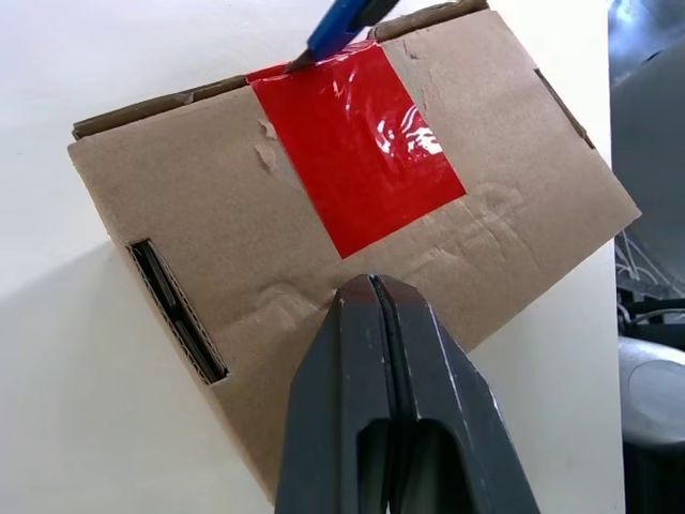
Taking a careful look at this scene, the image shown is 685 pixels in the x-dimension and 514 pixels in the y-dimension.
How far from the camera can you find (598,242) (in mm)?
121

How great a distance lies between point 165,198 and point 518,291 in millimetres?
88

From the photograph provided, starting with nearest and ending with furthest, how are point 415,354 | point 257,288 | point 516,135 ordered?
point 415,354 → point 257,288 → point 516,135

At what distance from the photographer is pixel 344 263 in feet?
0.32

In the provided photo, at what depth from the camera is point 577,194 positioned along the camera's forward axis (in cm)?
12.4

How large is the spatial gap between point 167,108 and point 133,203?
0.082 ft

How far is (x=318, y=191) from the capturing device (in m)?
0.10

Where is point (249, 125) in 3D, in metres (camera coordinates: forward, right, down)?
(0.101, -0.022, -0.032)

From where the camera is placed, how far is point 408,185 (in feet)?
0.36

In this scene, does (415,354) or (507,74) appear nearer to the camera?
(415,354)

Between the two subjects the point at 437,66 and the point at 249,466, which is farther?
the point at 437,66

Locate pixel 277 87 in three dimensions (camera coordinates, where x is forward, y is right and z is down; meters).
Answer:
(0.106, -0.016, -0.043)

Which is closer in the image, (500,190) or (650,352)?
(500,190)

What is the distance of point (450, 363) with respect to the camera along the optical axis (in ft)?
0.21

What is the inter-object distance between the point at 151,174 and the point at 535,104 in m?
0.11

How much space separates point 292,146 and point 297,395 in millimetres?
61

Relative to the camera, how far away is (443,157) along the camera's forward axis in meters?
0.12

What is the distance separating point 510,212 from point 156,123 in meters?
0.09

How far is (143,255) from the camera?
0.283 ft

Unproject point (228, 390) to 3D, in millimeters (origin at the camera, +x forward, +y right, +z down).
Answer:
(82, -22, 26)

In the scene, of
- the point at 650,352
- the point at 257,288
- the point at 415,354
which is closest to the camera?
the point at 415,354

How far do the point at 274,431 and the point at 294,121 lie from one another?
7.1cm

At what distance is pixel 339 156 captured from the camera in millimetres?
106
